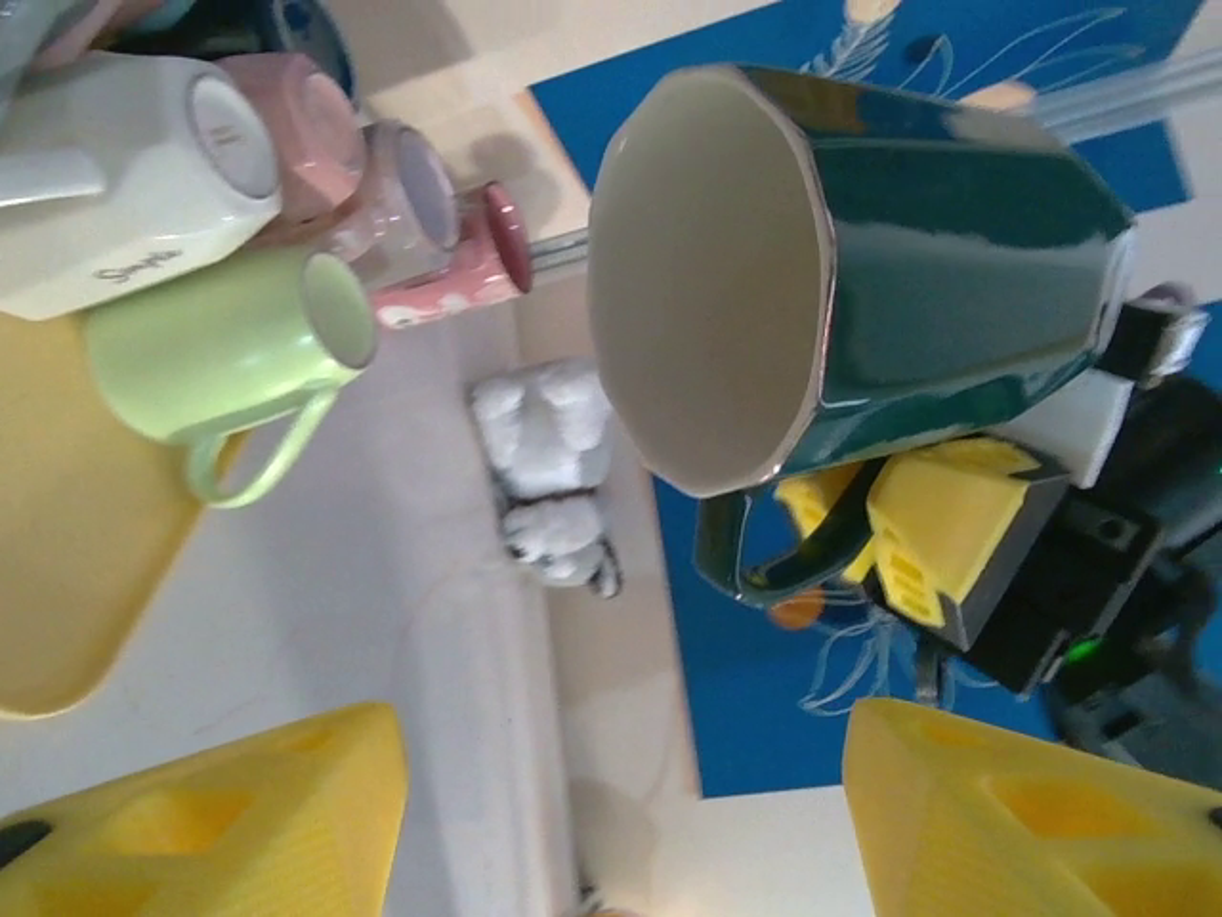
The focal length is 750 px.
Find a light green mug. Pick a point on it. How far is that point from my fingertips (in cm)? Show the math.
Where the fingertips would meet: at (624, 737), depth ≈ 9.4 cm
Light green mug: at (218, 352), depth ≈ 31.6 cm
Ahead = object depth − fingertip depth = 31.6 − 9.4 = 22.2 cm
Right of the fingertips ≈ -16.8 cm
Down from the fingertips ≈ -7.9 cm
Distance = √(ahead² + right² + down²) = √(22.2² + (-16.8)² + (-7.9)²) = 28.9 cm
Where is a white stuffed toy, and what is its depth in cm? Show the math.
Position in the image: (541, 415)
Edge pixels: (530, 367), (584, 584)
Span in pixels = √((584 − 530)² + (584 − 367)²) = 224 px
Physical span ≈ 21.8 cm
Distance from the camera = focal length × physical span ÷ span in pixels = 750 × 21.8 ÷ 224 = 73.0 cm
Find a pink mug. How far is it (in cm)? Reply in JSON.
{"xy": [302, 106], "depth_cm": 32.8}
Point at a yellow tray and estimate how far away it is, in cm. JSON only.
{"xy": [100, 511], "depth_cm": 31.5}
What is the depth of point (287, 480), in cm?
44.2
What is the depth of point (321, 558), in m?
0.46
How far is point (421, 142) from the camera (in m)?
0.43
